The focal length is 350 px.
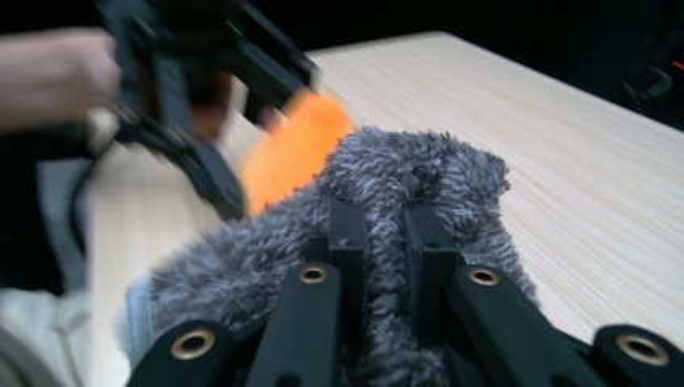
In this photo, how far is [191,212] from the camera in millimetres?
293

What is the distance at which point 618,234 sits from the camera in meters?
0.278

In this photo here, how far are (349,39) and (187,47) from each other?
2.324 ft

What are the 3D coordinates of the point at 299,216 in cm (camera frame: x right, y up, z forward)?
(-1.1, -0.6, 9.0)

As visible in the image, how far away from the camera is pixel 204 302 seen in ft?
0.251

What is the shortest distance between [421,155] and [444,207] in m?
0.015

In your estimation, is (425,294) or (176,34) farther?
(176,34)

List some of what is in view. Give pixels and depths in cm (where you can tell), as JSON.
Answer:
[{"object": "grey cloth", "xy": [420, 170], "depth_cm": 9.1}, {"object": "orange toy", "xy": [294, 149]}]

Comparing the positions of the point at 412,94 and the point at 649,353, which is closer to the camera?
the point at 649,353

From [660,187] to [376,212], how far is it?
1.229 feet

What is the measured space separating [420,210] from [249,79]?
5.91 inches

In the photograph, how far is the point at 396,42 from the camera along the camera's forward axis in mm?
637

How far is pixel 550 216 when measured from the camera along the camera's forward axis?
29.3 centimetres

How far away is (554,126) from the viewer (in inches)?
16.13

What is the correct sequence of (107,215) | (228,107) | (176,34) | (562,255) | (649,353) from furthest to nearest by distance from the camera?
1. (107,215)
2. (562,255)
3. (228,107)
4. (176,34)
5. (649,353)

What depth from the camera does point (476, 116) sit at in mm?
426

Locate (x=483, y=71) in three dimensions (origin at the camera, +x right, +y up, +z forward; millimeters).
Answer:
(217, 186, 535)

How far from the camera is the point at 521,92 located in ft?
1.575
